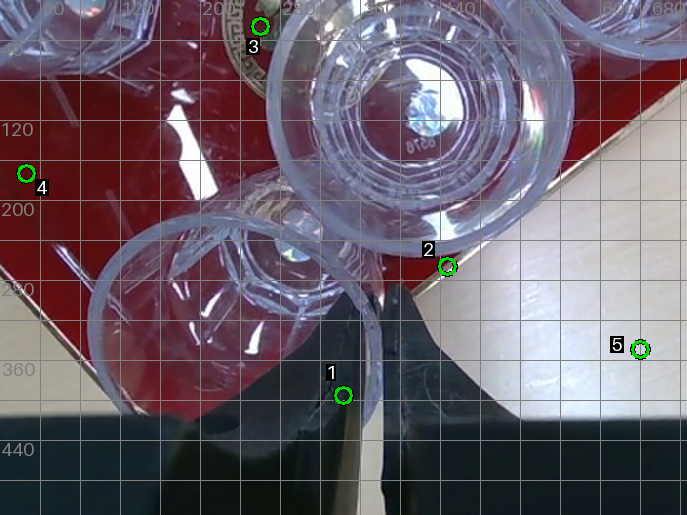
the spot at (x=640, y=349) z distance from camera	21.1 cm
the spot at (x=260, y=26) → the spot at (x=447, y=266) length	9.6 cm
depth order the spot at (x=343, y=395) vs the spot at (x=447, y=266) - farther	The spot at (x=447, y=266)
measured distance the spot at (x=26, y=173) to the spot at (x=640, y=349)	21.0 cm
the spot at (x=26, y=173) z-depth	21.4 cm
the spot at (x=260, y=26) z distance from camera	19.9 cm
